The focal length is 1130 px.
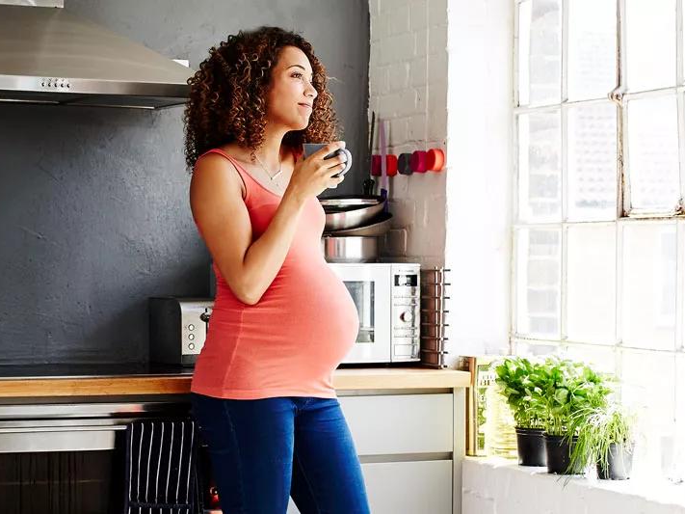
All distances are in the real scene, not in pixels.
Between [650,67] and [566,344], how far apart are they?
32.9 inches

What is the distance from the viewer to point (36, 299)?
11.6 ft

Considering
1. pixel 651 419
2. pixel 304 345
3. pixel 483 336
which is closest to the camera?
pixel 304 345

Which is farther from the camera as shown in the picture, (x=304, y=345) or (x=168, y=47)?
(x=168, y=47)

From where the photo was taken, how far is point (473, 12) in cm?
354

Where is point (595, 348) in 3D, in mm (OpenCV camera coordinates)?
(717, 259, 3205)

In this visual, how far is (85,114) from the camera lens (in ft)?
11.9

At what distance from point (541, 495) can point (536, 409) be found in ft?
0.76

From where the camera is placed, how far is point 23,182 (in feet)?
11.6

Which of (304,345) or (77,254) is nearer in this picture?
(304,345)

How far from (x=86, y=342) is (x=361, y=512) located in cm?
148

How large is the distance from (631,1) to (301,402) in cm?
150

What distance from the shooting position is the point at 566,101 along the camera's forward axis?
131 inches

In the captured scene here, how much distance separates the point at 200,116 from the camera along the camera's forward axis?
8.38 feet

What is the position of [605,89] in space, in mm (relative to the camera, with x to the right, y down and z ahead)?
(742, -473, 3193)

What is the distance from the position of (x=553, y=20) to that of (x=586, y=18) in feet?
0.55

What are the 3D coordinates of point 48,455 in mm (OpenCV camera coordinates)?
(-821, 554, 3168)

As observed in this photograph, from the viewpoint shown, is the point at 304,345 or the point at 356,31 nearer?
the point at 304,345

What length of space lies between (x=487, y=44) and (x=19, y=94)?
1434 millimetres

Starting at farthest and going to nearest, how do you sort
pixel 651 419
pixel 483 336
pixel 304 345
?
pixel 483 336
pixel 651 419
pixel 304 345

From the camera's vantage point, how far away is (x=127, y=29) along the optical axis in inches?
144

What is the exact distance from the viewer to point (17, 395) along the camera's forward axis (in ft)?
9.47

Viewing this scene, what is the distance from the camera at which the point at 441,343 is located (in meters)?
3.41
